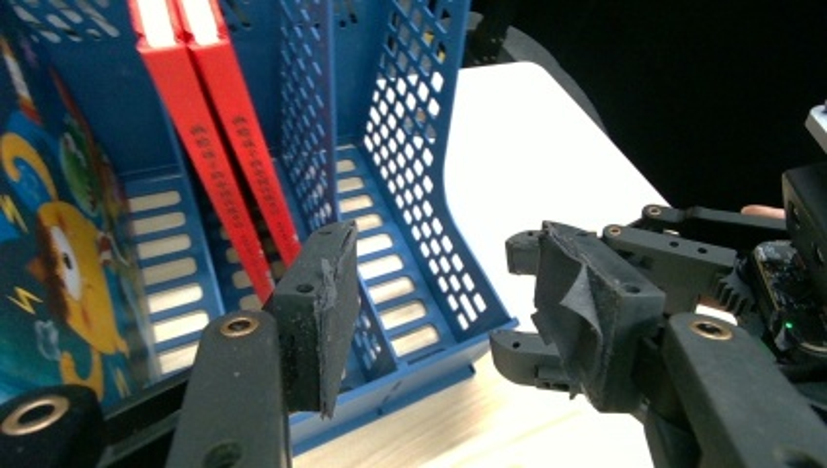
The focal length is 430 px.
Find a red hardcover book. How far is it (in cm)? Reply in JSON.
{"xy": [236, 127], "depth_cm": 14.9}
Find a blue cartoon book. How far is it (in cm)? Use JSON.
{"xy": [77, 336], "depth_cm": 18.0}
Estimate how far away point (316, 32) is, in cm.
23.3
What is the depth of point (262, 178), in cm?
17.5
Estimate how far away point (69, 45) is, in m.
0.26
